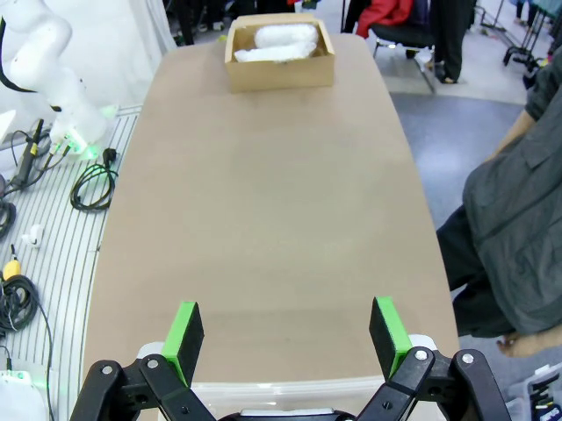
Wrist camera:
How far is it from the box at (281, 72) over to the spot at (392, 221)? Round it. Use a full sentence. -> The actual distance between the box at (281, 72) and the spot at (392, 221) is close to 41 cm.
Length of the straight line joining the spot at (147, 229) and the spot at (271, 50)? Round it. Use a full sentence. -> The spot at (147, 229) and the spot at (271, 50) sit about 47 cm from each other.
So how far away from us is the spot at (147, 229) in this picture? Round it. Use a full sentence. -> In camera coordinates, the spot at (147, 229) has a depth of 54 cm.
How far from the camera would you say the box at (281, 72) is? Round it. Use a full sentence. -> Seen from the camera, the box at (281, 72) lies at a depth of 67 cm.
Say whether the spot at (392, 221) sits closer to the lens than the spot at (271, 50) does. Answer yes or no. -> Yes
